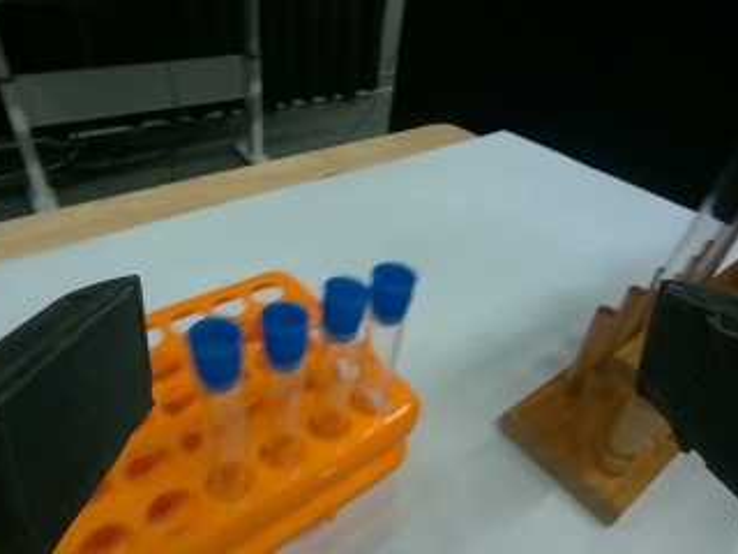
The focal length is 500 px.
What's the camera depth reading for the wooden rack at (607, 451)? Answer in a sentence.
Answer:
The image puts the wooden rack at (607, 451) at a depth of 23.8 centimeters.
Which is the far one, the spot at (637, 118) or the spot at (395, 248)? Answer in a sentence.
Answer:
When the spot at (637, 118) and the spot at (395, 248) are compared by camera distance, the farther is the spot at (637, 118).
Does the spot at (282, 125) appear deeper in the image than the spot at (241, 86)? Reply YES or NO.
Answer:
YES.
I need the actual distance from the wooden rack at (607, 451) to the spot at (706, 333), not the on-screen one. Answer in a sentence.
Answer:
The segment joining the wooden rack at (607, 451) and the spot at (706, 333) has a length of 19.3 centimeters.
